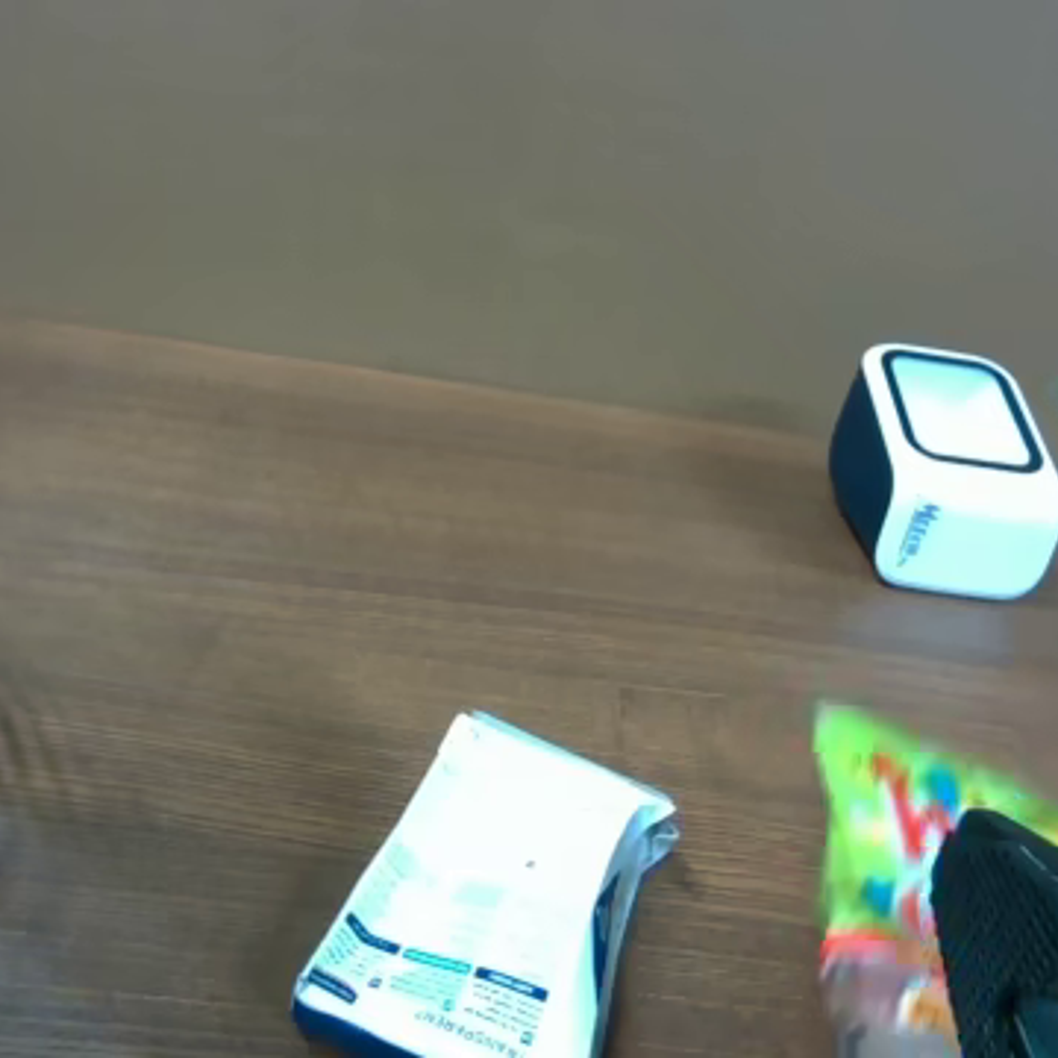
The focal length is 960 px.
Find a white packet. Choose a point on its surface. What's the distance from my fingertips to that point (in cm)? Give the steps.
Where the fingertips would meet: pixel (442, 869), depth ≈ 9.5 cm
White packet: pixel (465, 959), depth ≈ 25.0 cm
Ahead = object depth - fingertip depth = 25.0 - 9.5 = 15.5 cm
Right of the fingertips ≈ 0.5 cm
Down from the fingertips ≈ 7.9 cm
Distance = √(ahead² + right² + down²) = √(15.5² + 0.5² + 7.9²) = 17.4 cm
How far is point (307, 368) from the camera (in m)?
0.610
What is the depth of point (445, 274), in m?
0.590
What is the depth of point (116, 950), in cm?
26.5
